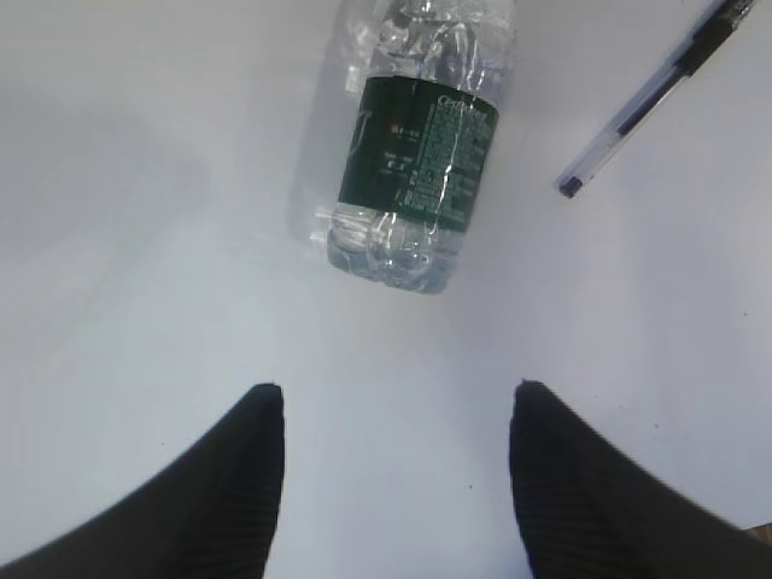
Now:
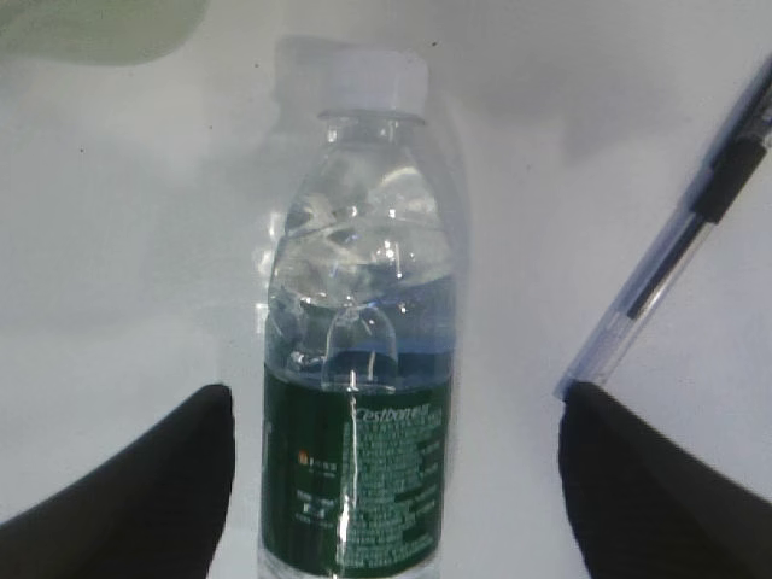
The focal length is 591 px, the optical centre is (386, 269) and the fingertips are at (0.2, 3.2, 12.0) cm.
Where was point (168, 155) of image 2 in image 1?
out of view
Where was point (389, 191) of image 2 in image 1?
out of view
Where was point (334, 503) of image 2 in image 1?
[412, 160]
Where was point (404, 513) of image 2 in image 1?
[456, 183]
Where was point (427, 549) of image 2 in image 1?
[461, 225]
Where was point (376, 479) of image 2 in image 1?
[444, 150]
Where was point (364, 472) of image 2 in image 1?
[437, 142]
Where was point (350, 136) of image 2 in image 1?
out of view
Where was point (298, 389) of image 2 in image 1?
[401, 78]
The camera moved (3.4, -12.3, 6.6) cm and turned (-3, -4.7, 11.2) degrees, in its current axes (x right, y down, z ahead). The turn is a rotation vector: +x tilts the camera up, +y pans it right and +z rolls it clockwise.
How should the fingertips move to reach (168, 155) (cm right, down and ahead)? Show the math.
In image 1: out of view, so can't triangulate
Estimated depth ≈ 20.8 cm
Right of the camera = (x − centre x) × depth ÷ focal length = (168 − 386) × 20.8 ÷ 591 = -7.7 cm
Down from the camera = (y − centre y) × depth ÷ focal length = (155 − 269) × 20.8 ÷ 591 = -4.0 cm
Offset = (right, down, depth) − fingertips = (-7.7, -4.0, 20.8) − (0.2, 3.2, 12.0) = (-7.9, -7.2, 8.8) cm
Would the fingertips close on that exact spot? no
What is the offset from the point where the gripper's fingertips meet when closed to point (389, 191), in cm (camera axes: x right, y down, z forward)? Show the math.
In image 1: out of view, so can't triangulate
Estimated depth ≈ 16.4 cm
Right of the camera = (x − centre x) × depth ÷ focal length = (389 − 386) × 16.4 ÷ 591 = 0.1 cm
Down from the camera = (y − centre y) × depth ÷ focal length = (191 − 269) × 16.4 ÷ 591 = -2.2 cm
Offset = (right, down, depth) − fingertips = (0.1, -2.2, 16.4) − (0.2, 3.2, 12.0) = (-0.1, -5.4, 4.4) cm
Would the fingertips close on that exact spot? no
